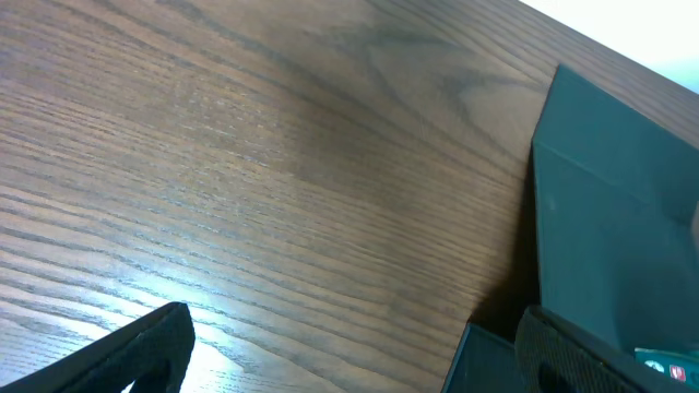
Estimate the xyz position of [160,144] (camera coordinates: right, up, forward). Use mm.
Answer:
(-130, 36, 238)

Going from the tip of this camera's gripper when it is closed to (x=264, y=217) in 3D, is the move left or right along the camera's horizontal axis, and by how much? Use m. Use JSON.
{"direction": "left", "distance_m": 0.061}

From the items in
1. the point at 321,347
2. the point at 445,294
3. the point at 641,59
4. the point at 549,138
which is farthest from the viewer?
the point at 641,59

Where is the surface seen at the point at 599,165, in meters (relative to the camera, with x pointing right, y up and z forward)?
(0.229, 0.030, 0.327)

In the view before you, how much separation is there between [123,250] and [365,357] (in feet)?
0.61

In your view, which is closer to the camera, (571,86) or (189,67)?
(189,67)

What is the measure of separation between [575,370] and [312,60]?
249 mm

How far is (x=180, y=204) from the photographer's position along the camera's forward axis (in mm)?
240

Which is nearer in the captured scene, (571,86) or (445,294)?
(445,294)

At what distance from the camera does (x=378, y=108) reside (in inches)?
10.88

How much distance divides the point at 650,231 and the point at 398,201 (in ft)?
0.83

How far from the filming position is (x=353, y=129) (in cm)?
27.1

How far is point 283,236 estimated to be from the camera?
256 mm

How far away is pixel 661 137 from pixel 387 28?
296mm

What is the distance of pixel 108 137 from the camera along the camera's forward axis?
9.07 inches

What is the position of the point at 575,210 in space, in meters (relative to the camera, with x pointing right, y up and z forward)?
(0.191, -0.011, 0.302)

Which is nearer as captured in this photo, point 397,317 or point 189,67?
point 189,67

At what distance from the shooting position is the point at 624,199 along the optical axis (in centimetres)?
33.0

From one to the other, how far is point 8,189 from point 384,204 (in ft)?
0.80

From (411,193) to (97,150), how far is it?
0.22 metres

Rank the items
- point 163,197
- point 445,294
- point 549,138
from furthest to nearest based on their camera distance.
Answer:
point 549,138 → point 445,294 → point 163,197

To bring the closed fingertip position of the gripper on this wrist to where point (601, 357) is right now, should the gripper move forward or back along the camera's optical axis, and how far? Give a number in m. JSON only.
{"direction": "back", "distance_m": 0.030}

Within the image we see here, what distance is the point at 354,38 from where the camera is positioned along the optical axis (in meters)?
0.27

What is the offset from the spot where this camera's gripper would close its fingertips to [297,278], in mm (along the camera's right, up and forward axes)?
(-39, -25, 163)

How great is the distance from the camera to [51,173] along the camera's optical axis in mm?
222

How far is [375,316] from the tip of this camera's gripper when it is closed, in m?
0.19

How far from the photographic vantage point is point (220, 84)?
0.814 ft
